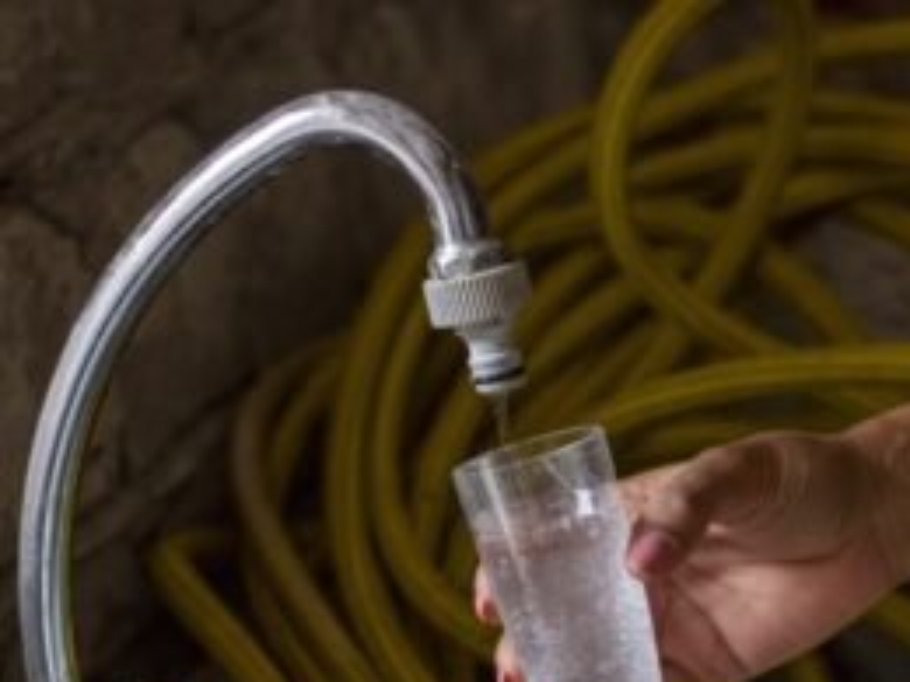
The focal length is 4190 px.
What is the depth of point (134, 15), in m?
1.636
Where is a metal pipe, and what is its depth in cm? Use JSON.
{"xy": [138, 295], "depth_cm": 137.4}
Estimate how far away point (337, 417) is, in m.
1.698
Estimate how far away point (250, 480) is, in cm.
167.0
